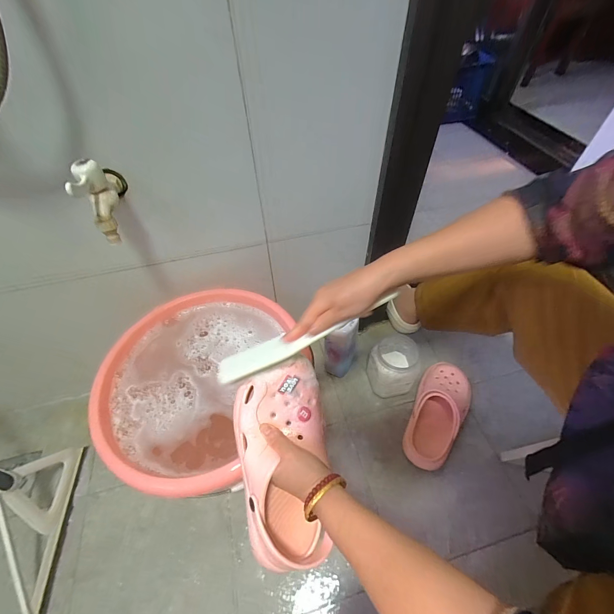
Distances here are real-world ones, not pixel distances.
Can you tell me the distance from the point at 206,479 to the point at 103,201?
38.9cm

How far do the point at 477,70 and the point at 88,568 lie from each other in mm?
2422

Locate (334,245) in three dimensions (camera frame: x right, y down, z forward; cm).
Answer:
(5.9, -13.1, 65.5)

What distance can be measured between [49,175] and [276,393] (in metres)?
0.427

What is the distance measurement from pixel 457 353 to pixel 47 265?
38.05 inches

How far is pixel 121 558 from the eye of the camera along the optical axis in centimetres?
61.6

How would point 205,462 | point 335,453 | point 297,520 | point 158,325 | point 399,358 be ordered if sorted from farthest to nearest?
point 399,358
point 335,453
point 158,325
point 205,462
point 297,520

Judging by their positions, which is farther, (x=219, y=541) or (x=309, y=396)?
(x=219, y=541)

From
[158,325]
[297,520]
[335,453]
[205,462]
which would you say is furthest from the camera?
[335,453]

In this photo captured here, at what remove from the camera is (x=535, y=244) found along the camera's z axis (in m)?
0.319

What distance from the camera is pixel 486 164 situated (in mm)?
1584

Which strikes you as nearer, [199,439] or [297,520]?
[297,520]

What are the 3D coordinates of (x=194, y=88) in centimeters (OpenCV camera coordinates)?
(-16.2, -31.4, 44.1)

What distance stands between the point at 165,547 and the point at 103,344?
450 millimetres

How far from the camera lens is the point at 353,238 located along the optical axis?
655 mm

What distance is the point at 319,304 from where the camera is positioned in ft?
1.234

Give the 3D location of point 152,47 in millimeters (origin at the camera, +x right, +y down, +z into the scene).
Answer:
(-199, -334, 395)

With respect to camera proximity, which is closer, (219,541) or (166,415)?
(166,415)

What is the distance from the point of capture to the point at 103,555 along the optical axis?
2.041ft

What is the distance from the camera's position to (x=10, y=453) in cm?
77.1

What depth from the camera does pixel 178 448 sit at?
45.8 cm

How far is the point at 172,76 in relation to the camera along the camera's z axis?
1.401 ft

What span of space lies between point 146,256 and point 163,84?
267 mm
